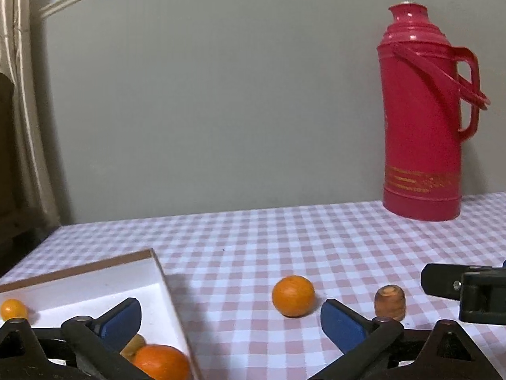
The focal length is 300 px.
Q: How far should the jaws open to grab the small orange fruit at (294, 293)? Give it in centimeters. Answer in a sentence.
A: The real width of the small orange fruit at (294, 293) is roughly 3.9cm.
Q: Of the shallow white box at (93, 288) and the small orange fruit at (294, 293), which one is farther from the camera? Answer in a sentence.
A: Comparing the shallow white box at (93, 288) and the small orange fruit at (294, 293), the more distant object is the shallow white box.
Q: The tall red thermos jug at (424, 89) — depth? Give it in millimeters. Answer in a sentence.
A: The estimated depth of the tall red thermos jug at (424, 89) from the camera is 334mm.
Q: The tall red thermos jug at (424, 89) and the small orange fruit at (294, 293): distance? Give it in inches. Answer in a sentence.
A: The tall red thermos jug at (424, 89) and the small orange fruit at (294, 293) are 14.2in apart.
